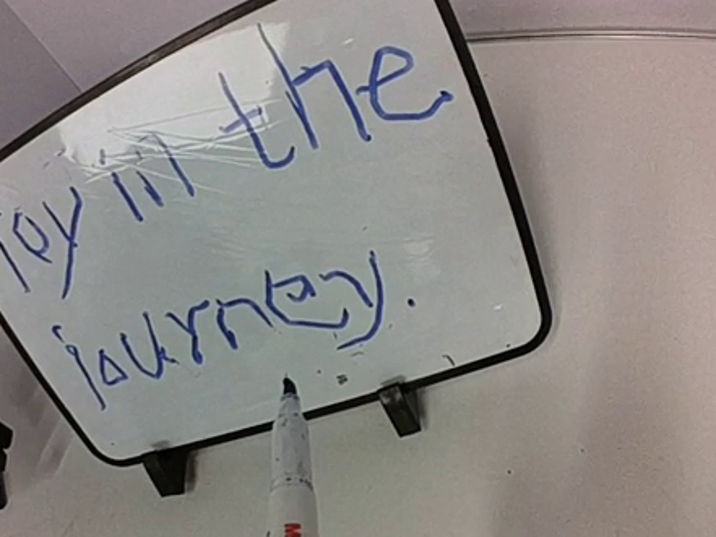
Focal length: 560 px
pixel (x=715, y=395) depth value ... 9.9 in.
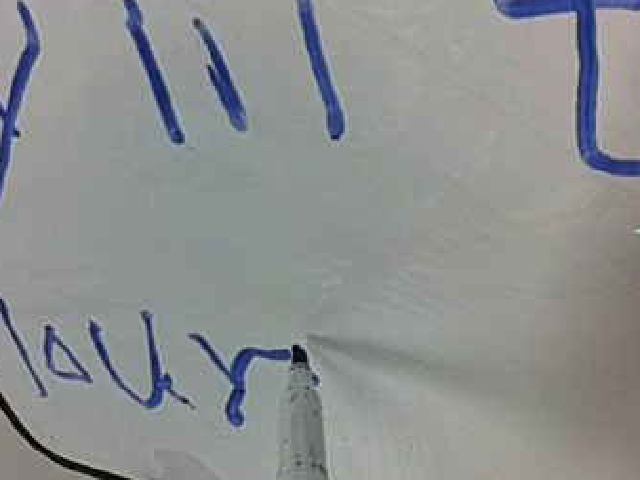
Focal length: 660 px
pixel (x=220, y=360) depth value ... 6.5 in.
